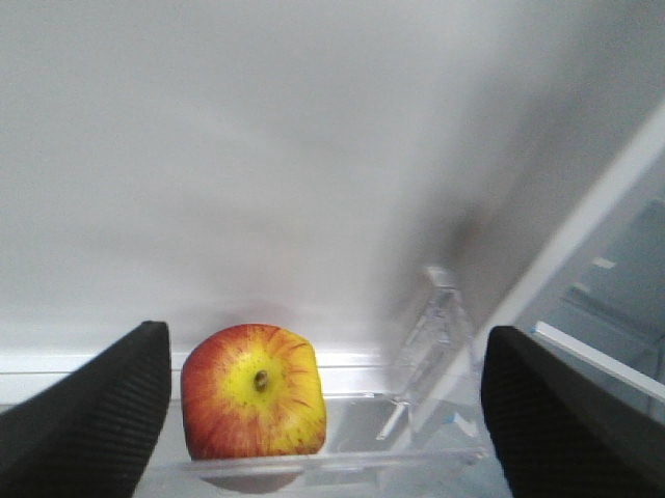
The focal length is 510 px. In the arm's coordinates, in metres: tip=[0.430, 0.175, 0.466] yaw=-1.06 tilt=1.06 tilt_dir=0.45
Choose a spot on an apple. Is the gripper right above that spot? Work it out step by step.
Apple: pixel (250, 383)
Spot straight below the gripper: (292, 480)
Gap right in the image ≈ -0.019 m
Gap up in the image ≈ 0.035 m
Image right, in the arm's axes = (cos(yaw), sin(yaw)) = (cos(-1.06), sin(-1.06)) = (0.489, -0.872)
Image up, in the arm's axes = (-sin(yaw), cos(yaw)) = (0.872, 0.489)
Move = gap right * image right + gap up * image up = -0.019 * (0.489, -0.872) + 0.035 * (0.872, 0.489) = (0.021, 0.034) m
Goal = tip + move = (0.430, 0.175) + (0.021, 0.034) = (0.451, 0.209) m
Distance to move = sqrt(0.021^2 + 0.034^2) = 0.040 m
Lined up (within 0.02 m)? 0.040 >= 0.02, so no
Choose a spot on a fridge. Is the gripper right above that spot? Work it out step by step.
Fridge: pixel (387, 181)
Spot straight below the gripper: (292, 480)
Gap right in the image ≈ 0.031 m
Gap up in the image ≈ 0.104 m
Image right, in the arm's axes = (cos(yaw), sin(yaw)) = (cos(-1.06), sin(-1.06)) = (0.489, -0.872)
Image up, in the arm's axes = (-sin(yaw), cos(yaw)) = (0.872, 0.489)
Move = gap right * image right + gap up * image up = 0.031 * (0.489, -0.872) + 0.104 * (0.872, 0.489) = (0.106, 0.024) m
Goal = tip + move = (0.430, 0.175) + (0.106, 0.024) = (0.536, 0.199) m
Distance to move = sqrt(0.106^2 + 0.024^2) = 0.109 m
Lined up (within 0.02 m)? 0.109 >= 0.02, so no
